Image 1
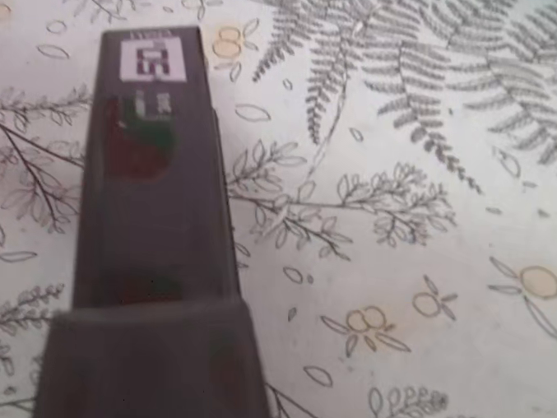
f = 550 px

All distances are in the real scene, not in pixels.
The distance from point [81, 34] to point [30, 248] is 3.0 inches.
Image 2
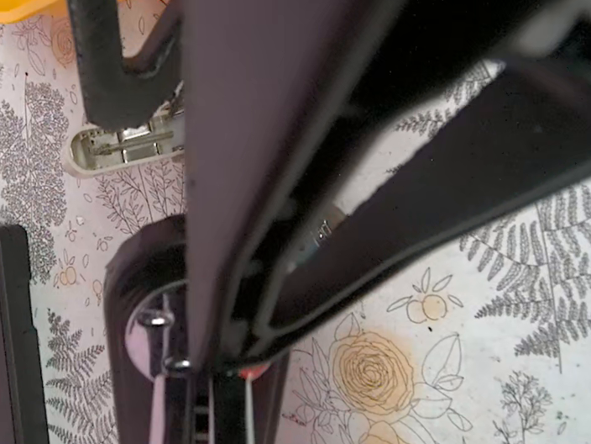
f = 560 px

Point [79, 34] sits 4.1 inches from the camera.
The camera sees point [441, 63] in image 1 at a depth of 7.1 inches.
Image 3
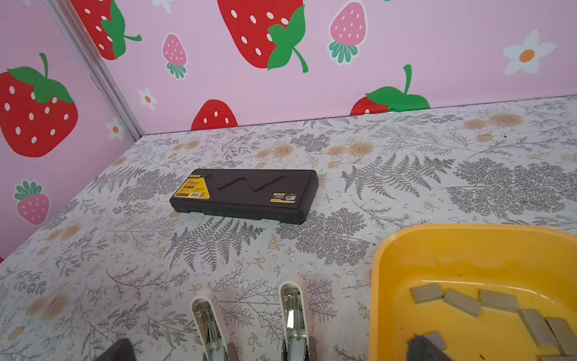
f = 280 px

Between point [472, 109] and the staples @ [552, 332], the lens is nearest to the staples @ [552, 332].
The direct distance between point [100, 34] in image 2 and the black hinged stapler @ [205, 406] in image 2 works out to 2.7 inches.
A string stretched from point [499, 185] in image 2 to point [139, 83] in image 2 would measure 3.1 inches.
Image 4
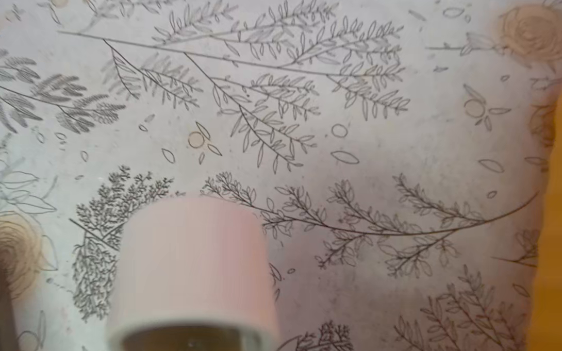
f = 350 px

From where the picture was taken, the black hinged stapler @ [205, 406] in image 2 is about 3.5 inches away.
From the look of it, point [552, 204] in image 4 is 5.8 inches from the camera.
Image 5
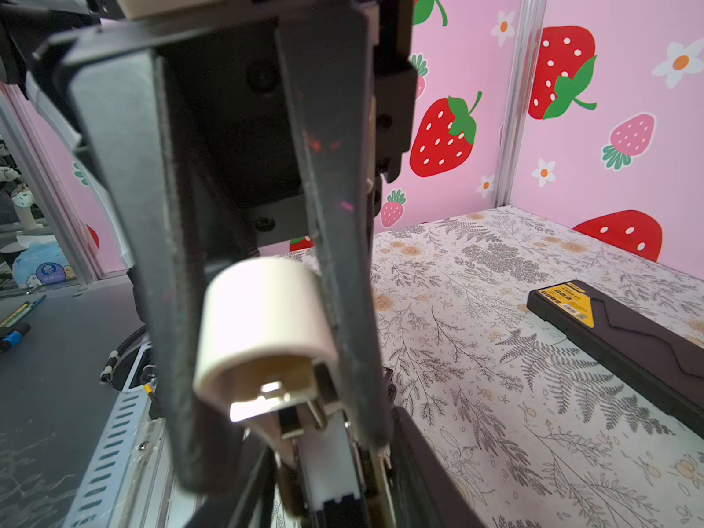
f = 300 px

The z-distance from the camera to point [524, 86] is 28.5 inches.
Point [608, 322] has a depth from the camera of 15.2 inches.
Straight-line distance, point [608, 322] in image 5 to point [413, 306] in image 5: 9.3 inches.
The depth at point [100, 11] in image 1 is 7.2 inches.
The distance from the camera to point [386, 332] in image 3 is 9.2 inches.
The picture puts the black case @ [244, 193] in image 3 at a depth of 17.2 inches.
